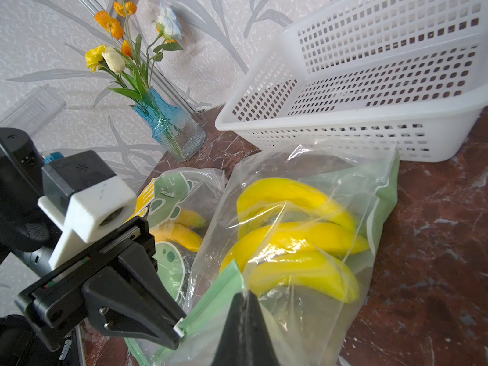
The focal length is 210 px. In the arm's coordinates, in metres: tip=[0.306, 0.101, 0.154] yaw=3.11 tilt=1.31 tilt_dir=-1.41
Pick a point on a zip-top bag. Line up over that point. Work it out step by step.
Zip-top bag: pixel (305, 197)
Spot straight below the gripper: (341, 351)
Gap right in the picture ≈ 0.017 m (measured in the arm's xy plane; from this camera angle, the point appears left of the landing spot)
Gap up in the picture ≈ 0.118 m
Picture right, in the arm's axes = (cos(yaw), sin(yaw)) = (cos(3.11), sin(3.11)) = (-1.000, 0.032)
Picture up, in the arm's axes = (-sin(yaw), cos(yaw)) = (-0.032, -1.000)
Move = gap right · picture right + gap up · picture up = 0.017 · (-1.000, 0.032) + 0.118 · (-0.032, -1.000) = (-0.021, -0.117) m
Goal = tip + move = (0.306, 0.101) + (-0.021, -0.117) = (0.285, -0.016) m
Length of the move = √((-0.021)² + (-0.117)²) = 0.119 m
Lined up already (within 0.02 m)? 0.119 ≥ 0.02, so no
